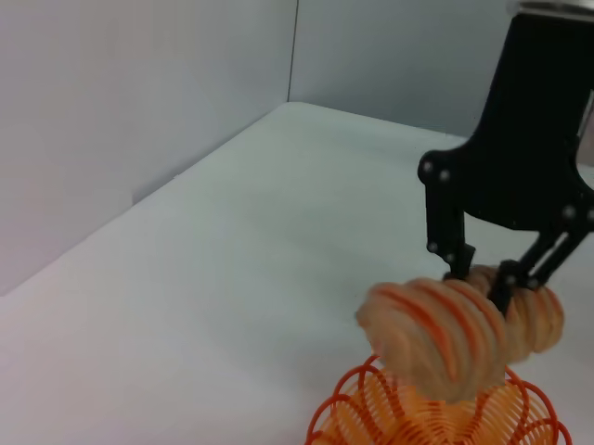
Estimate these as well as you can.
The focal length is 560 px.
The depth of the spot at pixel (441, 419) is 34.6 centimetres.
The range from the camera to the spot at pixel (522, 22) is 21.1 centimetres.
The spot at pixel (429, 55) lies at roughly 83.6 centimetres from the camera.
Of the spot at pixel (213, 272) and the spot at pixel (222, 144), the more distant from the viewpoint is the spot at pixel (222, 144).
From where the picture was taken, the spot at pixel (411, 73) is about 85.3 centimetres away.
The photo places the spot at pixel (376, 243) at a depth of 54.4 centimetres.
